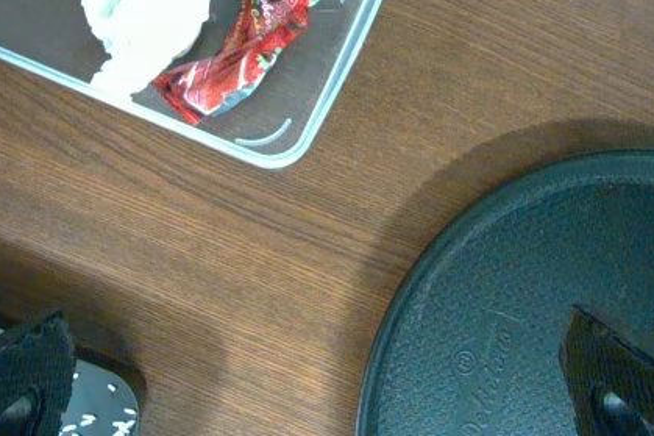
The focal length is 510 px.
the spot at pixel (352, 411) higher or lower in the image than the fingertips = lower
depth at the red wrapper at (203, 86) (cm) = 29.7
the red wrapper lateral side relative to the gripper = left
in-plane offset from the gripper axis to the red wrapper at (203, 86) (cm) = left: 6.9 / down: 2.2
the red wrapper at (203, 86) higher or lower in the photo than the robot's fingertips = higher
